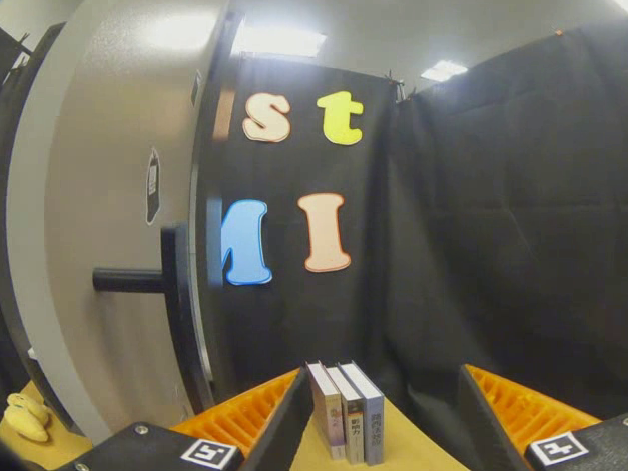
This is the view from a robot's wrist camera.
Work out how far pixel 369,125 is from pixel 396,244. In mm, please. A rough figure will do. Return JSON.
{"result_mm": 589}
How far from the camera would you say pixel 266,258 is, in mm? A rough figure will do. Return JSON.
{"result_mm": 1199}
Pixel 396,244 or pixel 510,98, farther from camera? Return JSON.
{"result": "pixel 396,244"}
